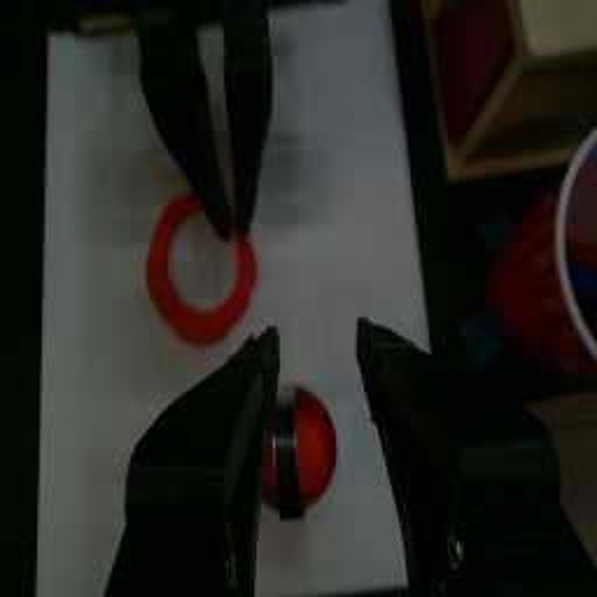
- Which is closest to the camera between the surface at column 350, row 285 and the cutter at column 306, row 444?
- the cutter at column 306, row 444
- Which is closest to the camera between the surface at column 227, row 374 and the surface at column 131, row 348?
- the surface at column 227, row 374
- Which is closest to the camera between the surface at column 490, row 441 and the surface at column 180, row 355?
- the surface at column 490, row 441
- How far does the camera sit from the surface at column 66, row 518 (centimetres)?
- around 23 centimetres
